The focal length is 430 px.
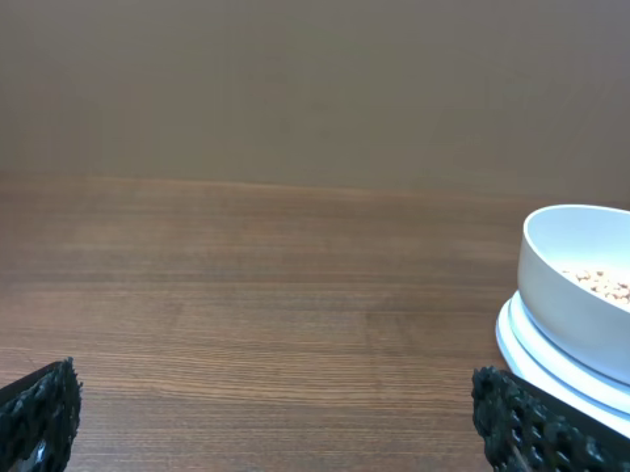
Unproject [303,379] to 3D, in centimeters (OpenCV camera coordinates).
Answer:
(-0.9, 10.6, 31.3)

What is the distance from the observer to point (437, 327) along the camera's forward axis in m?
0.378

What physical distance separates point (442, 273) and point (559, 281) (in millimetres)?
178

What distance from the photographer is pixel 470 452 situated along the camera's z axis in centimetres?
27.5

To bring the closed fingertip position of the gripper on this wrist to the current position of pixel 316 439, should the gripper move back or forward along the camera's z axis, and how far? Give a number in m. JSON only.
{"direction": "forward", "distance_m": 0.176}

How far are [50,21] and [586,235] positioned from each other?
621 millimetres

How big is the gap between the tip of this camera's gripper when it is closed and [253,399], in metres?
0.216

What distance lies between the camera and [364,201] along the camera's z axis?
0.590 metres

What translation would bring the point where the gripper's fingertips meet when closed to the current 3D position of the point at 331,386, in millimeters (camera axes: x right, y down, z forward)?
(19, 75, 214)

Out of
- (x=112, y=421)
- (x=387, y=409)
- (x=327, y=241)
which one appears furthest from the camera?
(x=327, y=241)

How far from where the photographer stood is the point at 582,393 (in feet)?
0.956

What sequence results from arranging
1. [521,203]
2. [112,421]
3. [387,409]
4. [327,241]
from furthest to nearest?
[521,203] > [327,241] > [387,409] > [112,421]

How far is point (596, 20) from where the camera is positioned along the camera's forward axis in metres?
0.540

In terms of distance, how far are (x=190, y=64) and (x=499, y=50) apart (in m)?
0.390

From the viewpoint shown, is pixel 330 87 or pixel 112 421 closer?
pixel 112 421

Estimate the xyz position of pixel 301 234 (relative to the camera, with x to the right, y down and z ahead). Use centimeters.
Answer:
(-1.7, -0.2, 49.5)

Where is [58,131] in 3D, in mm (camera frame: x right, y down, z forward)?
(-352, -143, 559)

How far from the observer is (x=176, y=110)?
55.7 cm

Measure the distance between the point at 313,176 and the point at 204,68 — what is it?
0.206 meters

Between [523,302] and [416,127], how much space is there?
0.326 meters

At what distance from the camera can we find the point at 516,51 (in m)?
0.551

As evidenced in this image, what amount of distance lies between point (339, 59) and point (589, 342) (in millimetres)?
417

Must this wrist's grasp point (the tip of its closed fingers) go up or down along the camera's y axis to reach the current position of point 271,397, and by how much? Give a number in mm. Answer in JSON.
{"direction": "down", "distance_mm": 79}

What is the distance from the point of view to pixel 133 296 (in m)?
0.372

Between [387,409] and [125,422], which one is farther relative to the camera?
[387,409]

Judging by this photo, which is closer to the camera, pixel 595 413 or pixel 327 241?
pixel 595 413

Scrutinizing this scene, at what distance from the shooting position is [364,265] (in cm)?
45.2
